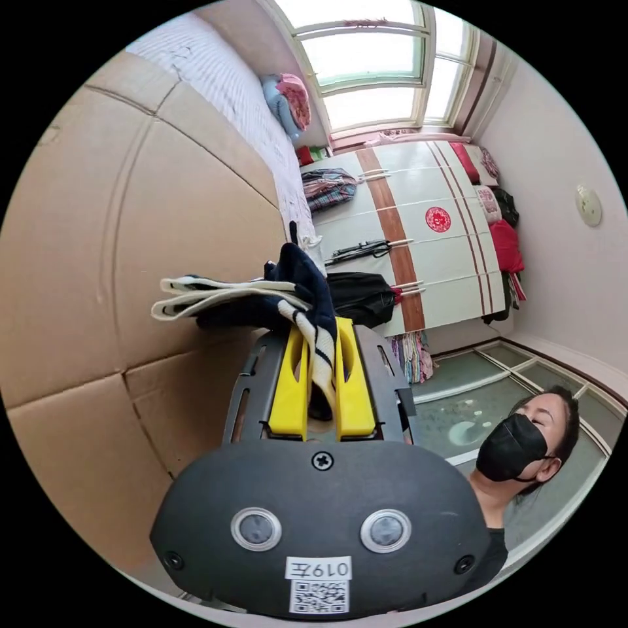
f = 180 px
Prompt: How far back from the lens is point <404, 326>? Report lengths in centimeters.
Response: 202.9 centimeters

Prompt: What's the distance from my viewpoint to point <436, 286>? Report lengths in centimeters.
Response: 188.3 centimeters

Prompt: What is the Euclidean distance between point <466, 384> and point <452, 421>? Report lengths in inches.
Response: 25.0 inches

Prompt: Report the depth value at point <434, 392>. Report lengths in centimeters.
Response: 188.1 centimeters

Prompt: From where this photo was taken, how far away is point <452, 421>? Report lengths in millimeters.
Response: 1408 millimeters

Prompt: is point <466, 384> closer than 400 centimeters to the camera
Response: yes

